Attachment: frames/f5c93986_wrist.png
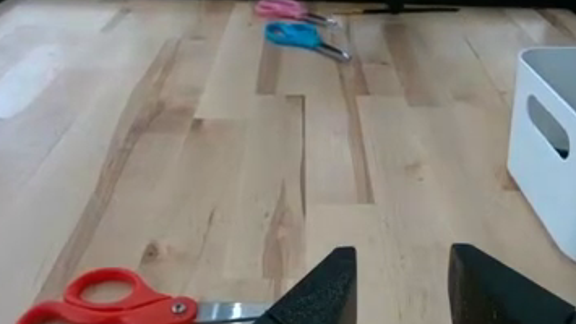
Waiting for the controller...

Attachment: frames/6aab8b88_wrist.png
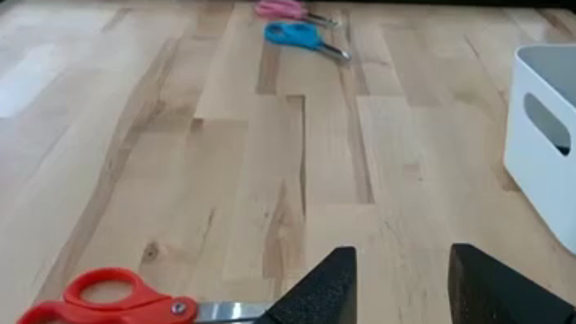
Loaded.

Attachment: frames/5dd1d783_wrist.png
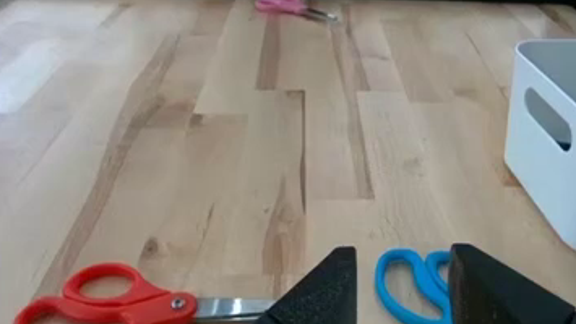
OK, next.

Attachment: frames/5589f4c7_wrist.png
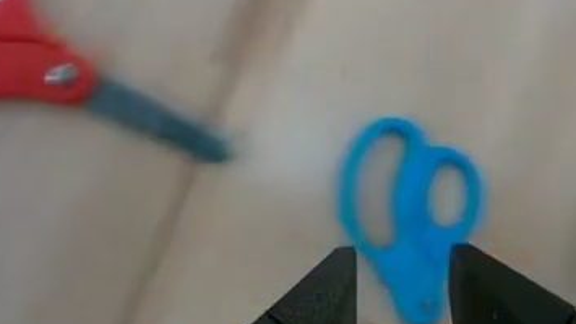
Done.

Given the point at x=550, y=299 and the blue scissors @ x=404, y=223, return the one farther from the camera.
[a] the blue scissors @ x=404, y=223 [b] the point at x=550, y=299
[a] the blue scissors @ x=404, y=223

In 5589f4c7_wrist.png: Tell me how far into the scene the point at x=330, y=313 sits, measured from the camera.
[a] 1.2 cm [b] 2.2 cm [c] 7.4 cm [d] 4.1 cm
[c] 7.4 cm

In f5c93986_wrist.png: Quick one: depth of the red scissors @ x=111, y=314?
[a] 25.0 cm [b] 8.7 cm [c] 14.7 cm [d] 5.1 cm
[a] 25.0 cm

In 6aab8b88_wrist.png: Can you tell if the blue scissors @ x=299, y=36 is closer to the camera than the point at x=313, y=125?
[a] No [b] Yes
[a] No

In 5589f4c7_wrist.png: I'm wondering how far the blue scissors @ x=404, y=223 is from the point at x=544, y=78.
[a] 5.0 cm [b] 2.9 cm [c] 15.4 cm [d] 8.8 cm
[d] 8.8 cm

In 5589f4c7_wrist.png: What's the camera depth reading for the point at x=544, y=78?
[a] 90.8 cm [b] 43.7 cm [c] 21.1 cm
[c] 21.1 cm

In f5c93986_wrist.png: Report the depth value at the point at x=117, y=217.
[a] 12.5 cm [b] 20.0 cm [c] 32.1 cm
[c] 32.1 cm

